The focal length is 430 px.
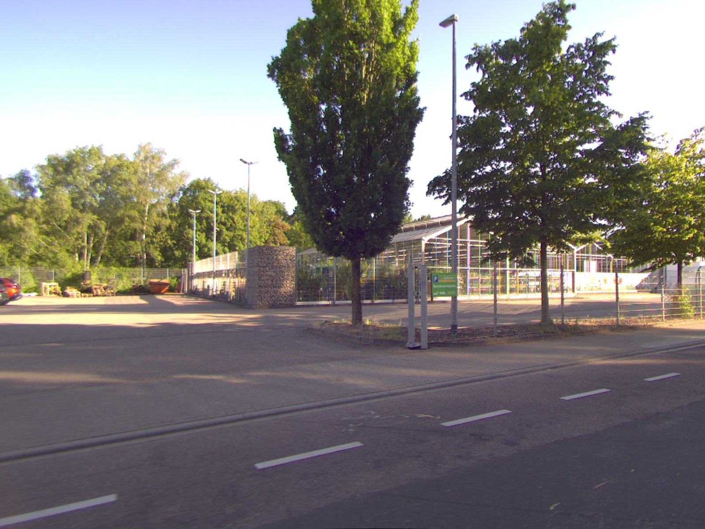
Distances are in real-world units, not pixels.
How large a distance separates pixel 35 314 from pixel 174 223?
4287cm

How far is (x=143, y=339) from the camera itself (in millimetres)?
9899

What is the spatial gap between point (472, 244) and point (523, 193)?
63.1 ft

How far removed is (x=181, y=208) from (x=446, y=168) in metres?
53.5

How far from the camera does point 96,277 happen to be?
4472cm

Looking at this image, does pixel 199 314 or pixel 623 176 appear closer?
pixel 623 176

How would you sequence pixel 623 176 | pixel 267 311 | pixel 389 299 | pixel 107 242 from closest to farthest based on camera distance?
1. pixel 623 176
2. pixel 267 311
3. pixel 389 299
4. pixel 107 242

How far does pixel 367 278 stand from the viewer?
26062mm

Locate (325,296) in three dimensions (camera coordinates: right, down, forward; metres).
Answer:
(-1.45, 1.72, 24.27)

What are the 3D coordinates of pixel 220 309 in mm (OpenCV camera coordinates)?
(-5425, 1810, 18380)

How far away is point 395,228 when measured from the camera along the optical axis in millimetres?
12211

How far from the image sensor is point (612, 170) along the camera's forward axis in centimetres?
1098

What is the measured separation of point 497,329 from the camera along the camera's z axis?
1015 centimetres

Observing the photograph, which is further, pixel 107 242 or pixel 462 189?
pixel 107 242

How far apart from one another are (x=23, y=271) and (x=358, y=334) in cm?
4774

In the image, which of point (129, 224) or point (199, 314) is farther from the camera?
point (129, 224)

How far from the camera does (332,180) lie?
456 inches

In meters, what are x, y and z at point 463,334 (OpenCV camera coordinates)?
(2.45, 1.47, 9.38)

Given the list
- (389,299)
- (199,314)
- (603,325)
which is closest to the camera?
(603,325)

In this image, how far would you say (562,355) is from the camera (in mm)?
7823

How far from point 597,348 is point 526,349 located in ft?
5.14

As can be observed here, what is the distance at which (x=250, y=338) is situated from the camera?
988 centimetres

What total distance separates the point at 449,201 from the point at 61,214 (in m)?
54.6
